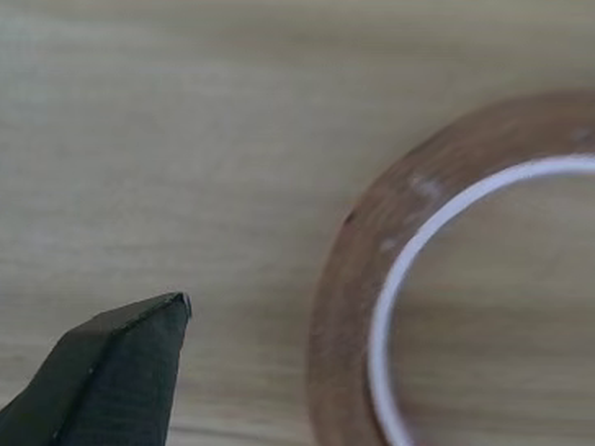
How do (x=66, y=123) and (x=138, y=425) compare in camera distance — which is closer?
(x=138, y=425)

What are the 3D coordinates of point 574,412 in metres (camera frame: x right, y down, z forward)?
(0.063, 0.043, 0.139)

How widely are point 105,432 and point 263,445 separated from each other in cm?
7.6

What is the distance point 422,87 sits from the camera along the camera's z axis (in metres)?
0.139

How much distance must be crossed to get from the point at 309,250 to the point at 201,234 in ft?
0.080

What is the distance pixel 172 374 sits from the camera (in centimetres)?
9.8

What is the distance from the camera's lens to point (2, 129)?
0.148 m

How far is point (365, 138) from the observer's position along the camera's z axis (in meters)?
0.141

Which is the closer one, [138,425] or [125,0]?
[138,425]

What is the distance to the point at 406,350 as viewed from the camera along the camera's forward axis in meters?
0.139

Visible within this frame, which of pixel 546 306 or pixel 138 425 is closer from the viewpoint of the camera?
pixel 138 425

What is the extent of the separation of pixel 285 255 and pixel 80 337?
2.64 inches

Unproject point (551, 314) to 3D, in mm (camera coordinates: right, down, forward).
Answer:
(57, 20, 138)

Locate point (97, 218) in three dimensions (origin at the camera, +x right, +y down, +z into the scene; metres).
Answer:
(-0.044, -0.001, 0.148)

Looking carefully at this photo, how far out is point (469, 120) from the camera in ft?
0.454

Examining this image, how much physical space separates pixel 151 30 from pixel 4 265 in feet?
0.202

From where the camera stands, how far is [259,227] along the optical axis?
14.4 cm

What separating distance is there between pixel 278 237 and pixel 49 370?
0.243 ft

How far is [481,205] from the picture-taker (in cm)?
13.9

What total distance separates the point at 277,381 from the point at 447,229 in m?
0.050

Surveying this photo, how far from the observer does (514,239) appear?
0.451 feet
